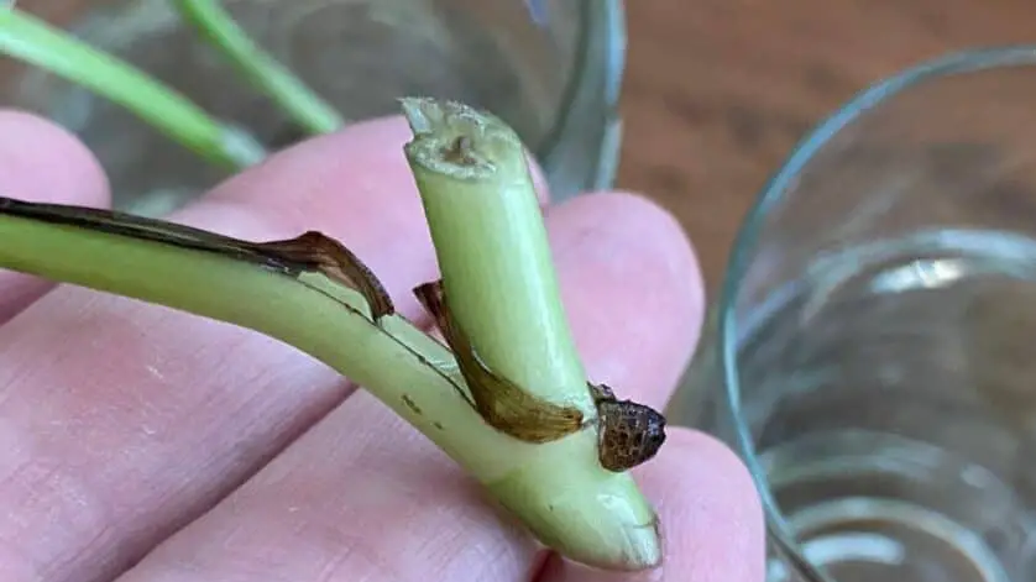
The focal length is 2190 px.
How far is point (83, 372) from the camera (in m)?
0.15
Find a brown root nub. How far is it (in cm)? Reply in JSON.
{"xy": [626, 430], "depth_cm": 13.4}
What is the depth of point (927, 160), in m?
0.18
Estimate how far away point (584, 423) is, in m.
0.14
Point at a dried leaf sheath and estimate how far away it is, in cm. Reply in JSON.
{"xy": [496, 387], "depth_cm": 13.2}
